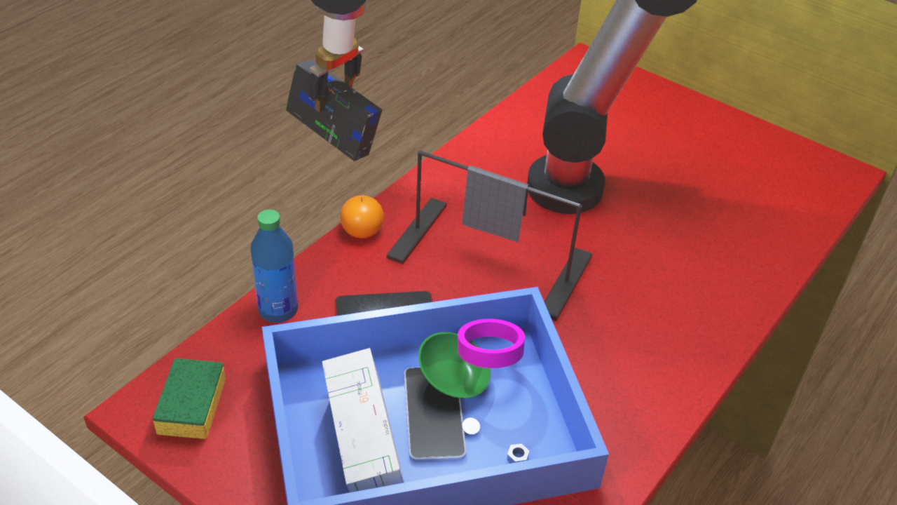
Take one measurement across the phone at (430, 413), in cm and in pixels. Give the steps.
Actual size: about 7.5 cm
Edges: (406, 415), (461, 412)
Size in pixels = sqrt((461 - 406)^2 + (415 - 412)^2) = 55 px
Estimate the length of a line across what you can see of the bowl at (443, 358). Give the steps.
Actual size: about 10.6 cm
Edges: (425, 339), (477, 394)
Size in pixels = sqrt((477 - 425)^2 + (394 - 339)^2) = 76 px
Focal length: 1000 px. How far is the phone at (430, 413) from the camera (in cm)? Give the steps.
Distance = focal length * actual size / size in pixels = 1000 * 7.5 / 55 = 136.4 cm
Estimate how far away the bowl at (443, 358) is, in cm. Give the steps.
Distance = focal length * actual size / size in pixels = 1000 * 10.6 / 76 = 139.5 cm
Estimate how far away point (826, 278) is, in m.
2.040
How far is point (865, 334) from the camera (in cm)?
275.4
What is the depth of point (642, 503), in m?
1.299
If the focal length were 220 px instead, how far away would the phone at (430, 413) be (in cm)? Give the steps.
Distance = focal length * actual size / size in pixels = 220 * 7.5 / 55 = 30.0 cm
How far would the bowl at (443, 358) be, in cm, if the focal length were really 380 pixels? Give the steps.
Distance = focal length * actual size / size in pixels = 380 * 10.6 / 76 = 53.0 cm
